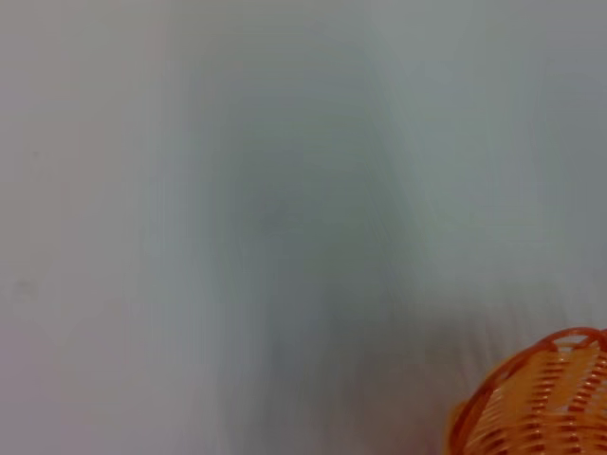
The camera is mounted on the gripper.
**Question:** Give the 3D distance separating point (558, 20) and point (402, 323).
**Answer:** ~12.4 in

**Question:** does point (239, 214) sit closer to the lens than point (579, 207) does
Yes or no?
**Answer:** yes

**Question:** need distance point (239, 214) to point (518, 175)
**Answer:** ~7.6 in

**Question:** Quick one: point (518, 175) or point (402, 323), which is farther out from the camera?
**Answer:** point (518, 175)

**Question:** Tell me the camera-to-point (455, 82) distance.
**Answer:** ~13.8 in

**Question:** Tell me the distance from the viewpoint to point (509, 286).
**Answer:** ~12.2 in

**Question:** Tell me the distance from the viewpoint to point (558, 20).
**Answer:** ~17.7 in

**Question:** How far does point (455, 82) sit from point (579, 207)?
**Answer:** ~4.5 in

